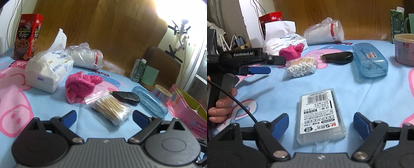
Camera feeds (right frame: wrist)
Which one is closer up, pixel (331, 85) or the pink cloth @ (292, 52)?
Going with pixel (331, 85).

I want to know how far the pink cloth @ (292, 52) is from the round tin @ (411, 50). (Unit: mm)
Around 291 millimetres, point to point.

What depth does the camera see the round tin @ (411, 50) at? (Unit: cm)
That's 20.7 centimetres.

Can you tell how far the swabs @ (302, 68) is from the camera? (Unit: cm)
29.2 centimetres from the camera.

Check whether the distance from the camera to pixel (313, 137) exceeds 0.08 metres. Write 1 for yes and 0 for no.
1

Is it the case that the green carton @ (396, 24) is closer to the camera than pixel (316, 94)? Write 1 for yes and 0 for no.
0

